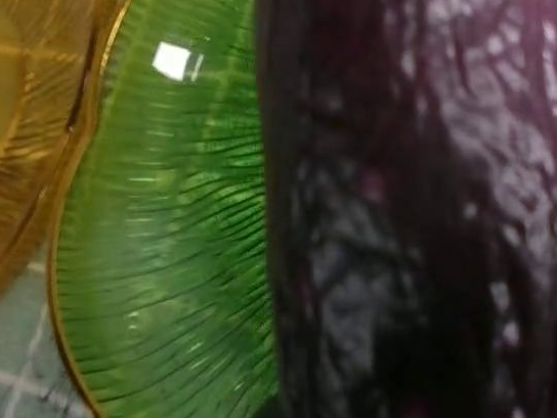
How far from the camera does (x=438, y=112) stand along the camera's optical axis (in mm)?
88

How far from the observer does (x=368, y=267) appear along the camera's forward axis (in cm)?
9.0

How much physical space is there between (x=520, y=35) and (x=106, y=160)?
22.7 cm

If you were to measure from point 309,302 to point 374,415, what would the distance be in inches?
0.51

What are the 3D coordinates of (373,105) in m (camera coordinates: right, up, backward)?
(0.009, 0.010, -0.090)

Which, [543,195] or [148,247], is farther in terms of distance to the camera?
[148,247]

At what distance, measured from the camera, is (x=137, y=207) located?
1.000 feet

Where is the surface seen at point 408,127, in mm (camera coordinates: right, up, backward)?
(12, 8, -88)

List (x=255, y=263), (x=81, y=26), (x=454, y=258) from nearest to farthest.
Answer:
(x=454, y=258), (x=255, y=263), (x=81, y=26)

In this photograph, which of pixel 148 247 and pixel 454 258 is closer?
pixel 454 258

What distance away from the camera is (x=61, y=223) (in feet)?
0.980

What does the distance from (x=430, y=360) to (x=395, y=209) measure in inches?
0.58

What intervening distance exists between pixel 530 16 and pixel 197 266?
220mm

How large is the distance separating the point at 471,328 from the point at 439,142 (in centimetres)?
1.8

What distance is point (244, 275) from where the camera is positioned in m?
0.298

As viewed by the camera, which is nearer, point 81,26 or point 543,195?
point 543,195

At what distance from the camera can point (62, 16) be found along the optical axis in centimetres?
36.3

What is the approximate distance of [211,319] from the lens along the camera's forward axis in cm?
29.5

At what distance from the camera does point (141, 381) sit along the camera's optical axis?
11.09 inches

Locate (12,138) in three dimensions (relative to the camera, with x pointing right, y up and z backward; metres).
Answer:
(-0.099, 0.026, -0.378)

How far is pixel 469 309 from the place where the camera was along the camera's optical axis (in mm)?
86

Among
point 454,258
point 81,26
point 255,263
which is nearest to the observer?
point 454,258
